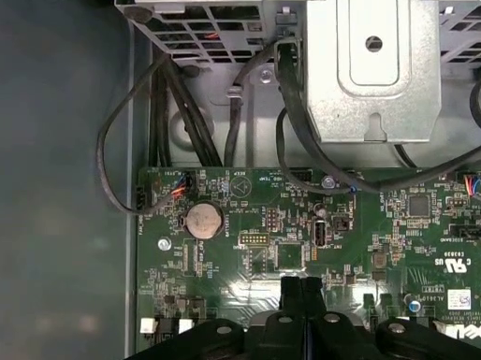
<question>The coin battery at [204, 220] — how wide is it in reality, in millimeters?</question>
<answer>approx. 22 millimeters</answer>
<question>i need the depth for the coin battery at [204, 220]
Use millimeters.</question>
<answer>approx. 207 millimeters</answer>
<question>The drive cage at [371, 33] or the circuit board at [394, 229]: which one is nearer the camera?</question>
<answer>the drive cage</answer>
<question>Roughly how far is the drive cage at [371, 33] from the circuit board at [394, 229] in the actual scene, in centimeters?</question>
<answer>approx. 12.2 centimeters</answer>
